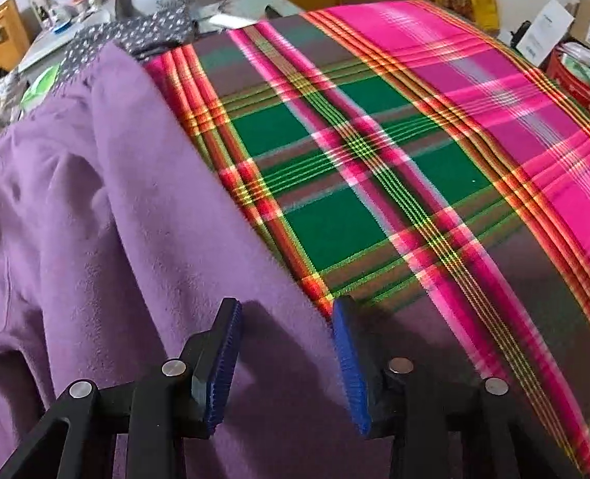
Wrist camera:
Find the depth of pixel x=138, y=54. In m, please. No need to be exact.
0.34
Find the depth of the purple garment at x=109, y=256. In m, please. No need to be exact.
0.13
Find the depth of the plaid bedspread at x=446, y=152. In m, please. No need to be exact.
0.16
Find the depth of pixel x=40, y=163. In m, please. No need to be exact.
0.18
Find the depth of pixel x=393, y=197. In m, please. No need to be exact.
0.15
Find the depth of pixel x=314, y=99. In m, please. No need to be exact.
0.19
